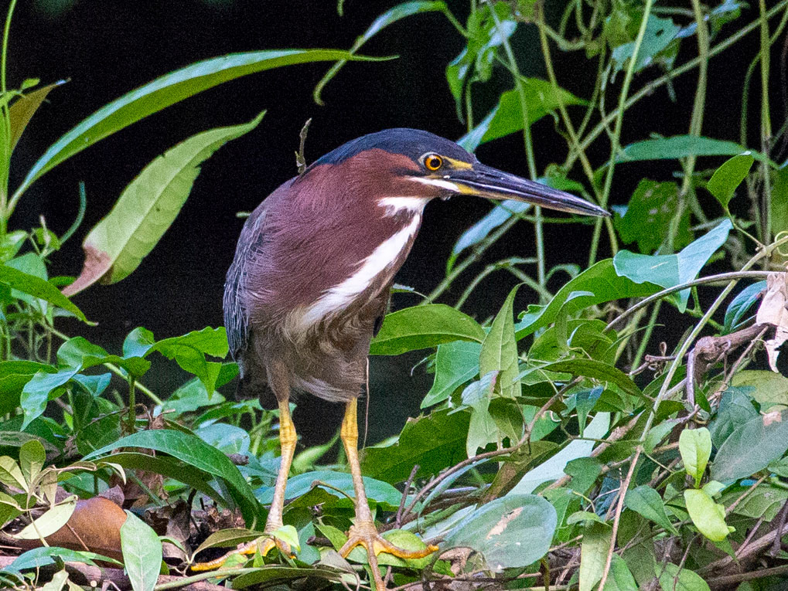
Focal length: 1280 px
<question>distance the shadowed leaf at <148, 208> and the green leaf at <168, 96></question>
<answer>Roughly 4.9 cm</answer>
<question>Depth-wise, the shadowed leaf at <148, 208> or the spot at <260, 98>: which comes first?</question>
<answer>The shadowed leaf at <148, 208></answer>
<question>Pick the farther one: the green leaf at <168, 96> or the spot at <782, 199>.</question>
<answer>The spot at <782, 199></answer>
<question>How far is the spot at <434, 33> from me, looking through this camera?</question>
<answer>Roughly 63.9 cm</answer>
<question>What's the z-distance of the spot at <402, 60> from the camera?</question>
<answer>Roughly 63.6 cm</answer>
